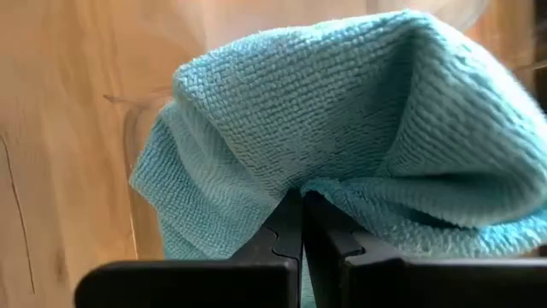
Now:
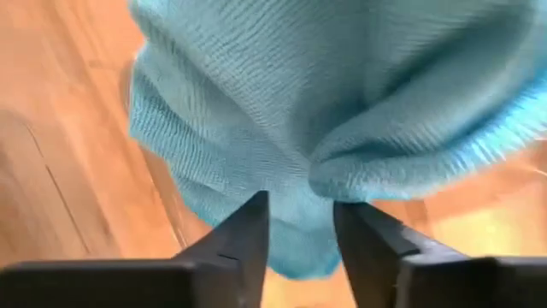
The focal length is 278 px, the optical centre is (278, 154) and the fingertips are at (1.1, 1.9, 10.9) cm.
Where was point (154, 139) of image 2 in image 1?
[155, 191]
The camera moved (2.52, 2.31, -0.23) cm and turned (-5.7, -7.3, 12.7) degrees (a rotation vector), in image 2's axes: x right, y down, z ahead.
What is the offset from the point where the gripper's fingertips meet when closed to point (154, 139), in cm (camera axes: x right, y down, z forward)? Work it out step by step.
In image 1: (155, 191)
Lens distortion: small
Corrected for the turn = (155, 191) rotated by (5.7, 7.3, -12.7) degrees = (204, 183)
Disparity in x = 204 − 154 = 50 px
Pixels from centre = 204 − 278 = -74 px
Depth = (focal length × move right − pixels from centre × move ahead) ÷ disparity = (278 × 2.52 − (-74) × (-0.23)) ÷ 50 = (700.56 − 17.02) ÷ 50 = 683.54 ÷ 50 = 13.7 cm
Right of the camera = (x − centre x) × depth ÷ focal length = (154 − 278) × 13.7 ÷ 278 = -6.1 cm
Down from the camera = (y − centre y) × depth ÷ focal length = (139 − 154) × 13.7 ÷ 278 = -0.7 cm
From the fingertips = (right, down, depth) − fingertips = (-6.1, -0.7, 13.7) − (1.1, 1.9, 10.9) = (-7.2, -2.6, 2.8) cm
Between the fingers? no
